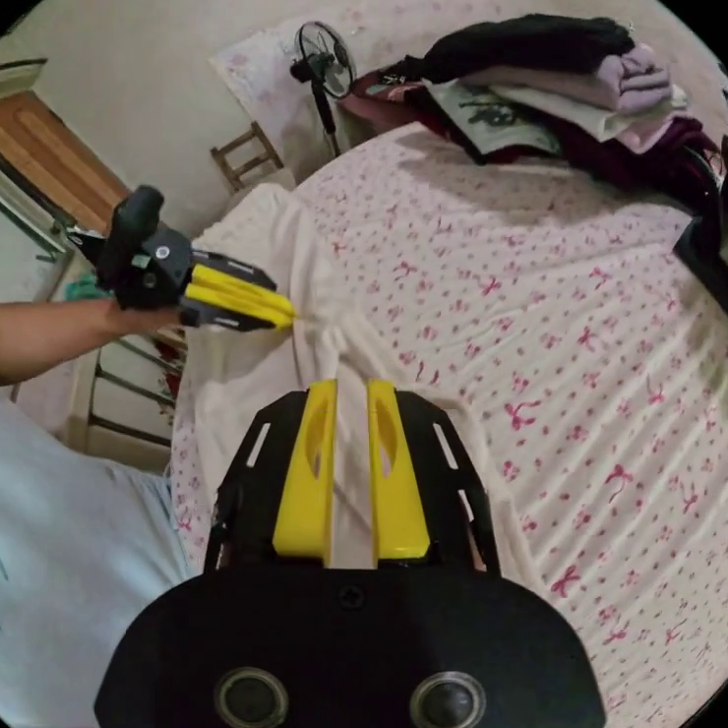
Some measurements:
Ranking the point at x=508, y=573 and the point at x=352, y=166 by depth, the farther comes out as the point at x=352, y=166.
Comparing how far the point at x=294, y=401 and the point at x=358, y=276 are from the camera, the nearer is the point at x=294, y=401.
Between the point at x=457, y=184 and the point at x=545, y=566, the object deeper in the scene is the point at x=457, y=184.
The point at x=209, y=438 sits twenty-seven centimetres from the camera.
